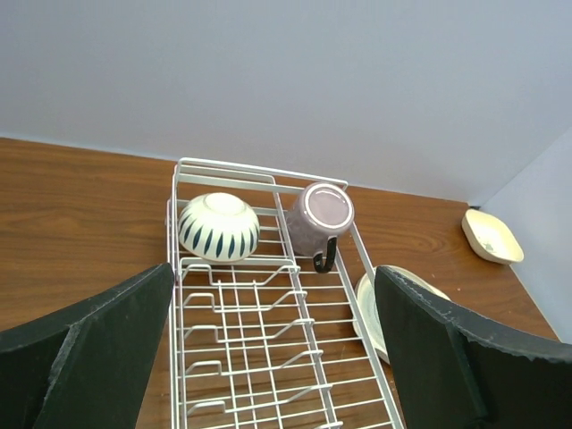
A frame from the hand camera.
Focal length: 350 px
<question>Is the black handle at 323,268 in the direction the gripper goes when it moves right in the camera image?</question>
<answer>yes</answer>
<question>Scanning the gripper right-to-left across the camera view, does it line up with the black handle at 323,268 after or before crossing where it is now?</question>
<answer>before</answer>
